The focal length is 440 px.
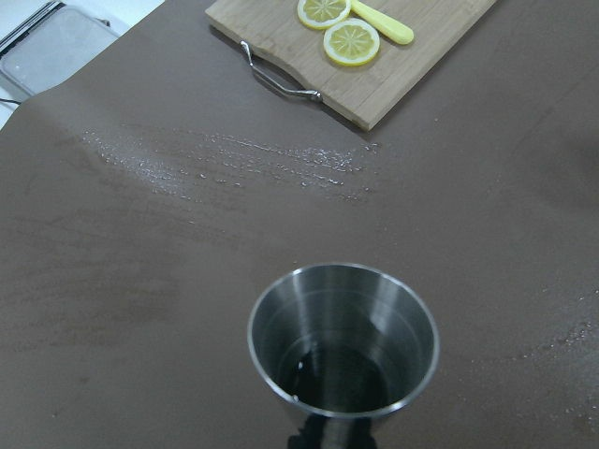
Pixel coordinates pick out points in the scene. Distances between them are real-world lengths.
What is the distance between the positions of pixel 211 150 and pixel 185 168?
0.105ft

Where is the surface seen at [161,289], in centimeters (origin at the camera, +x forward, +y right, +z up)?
(39.8, -12.7, -5.7)

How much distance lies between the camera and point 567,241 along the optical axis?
0.39 metres

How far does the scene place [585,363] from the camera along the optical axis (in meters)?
0.35

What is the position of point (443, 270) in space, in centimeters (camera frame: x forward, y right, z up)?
(38.5, 12.6, -3.9)

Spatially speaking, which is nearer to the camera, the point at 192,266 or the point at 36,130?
the point at 192,266

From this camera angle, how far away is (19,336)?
392 mm

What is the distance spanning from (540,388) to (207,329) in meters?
0.28

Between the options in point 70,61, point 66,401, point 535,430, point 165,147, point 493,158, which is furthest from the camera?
point 70,61

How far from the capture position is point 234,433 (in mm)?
350

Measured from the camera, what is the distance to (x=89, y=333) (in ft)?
1.27

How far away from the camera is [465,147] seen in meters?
0.43

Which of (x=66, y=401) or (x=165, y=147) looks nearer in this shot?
(x=66, y=401)

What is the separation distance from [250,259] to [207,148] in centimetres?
13.0

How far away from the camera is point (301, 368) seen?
7.38 inches

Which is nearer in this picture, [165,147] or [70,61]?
[165,147]

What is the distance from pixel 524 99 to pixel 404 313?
0.37 metres

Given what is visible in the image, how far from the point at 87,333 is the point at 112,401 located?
2.57 inches

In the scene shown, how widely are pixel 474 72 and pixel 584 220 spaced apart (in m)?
0.18

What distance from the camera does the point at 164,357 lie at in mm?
376

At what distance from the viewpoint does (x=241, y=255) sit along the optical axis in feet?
1.32

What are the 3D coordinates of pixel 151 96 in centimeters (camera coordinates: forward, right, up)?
(47.6, -16.3, 14.3)

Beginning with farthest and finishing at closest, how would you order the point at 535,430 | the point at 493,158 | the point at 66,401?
the point at 493,158 > the point at 66,401 > the point at 535,430
